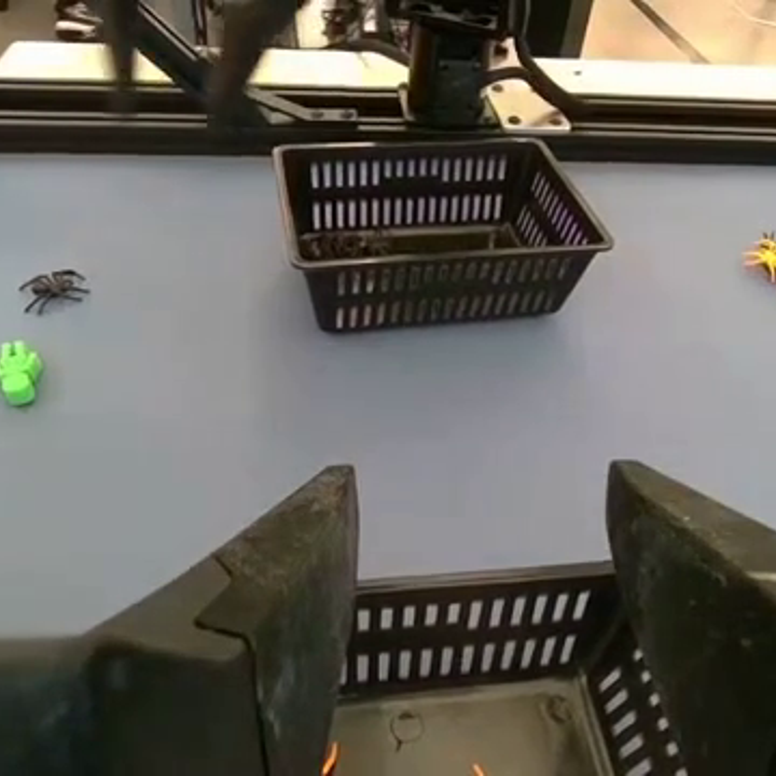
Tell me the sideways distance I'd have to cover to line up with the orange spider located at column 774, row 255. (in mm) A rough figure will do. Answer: right by 211 millimeters
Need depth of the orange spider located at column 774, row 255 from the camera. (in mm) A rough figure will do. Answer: 428 millimeters
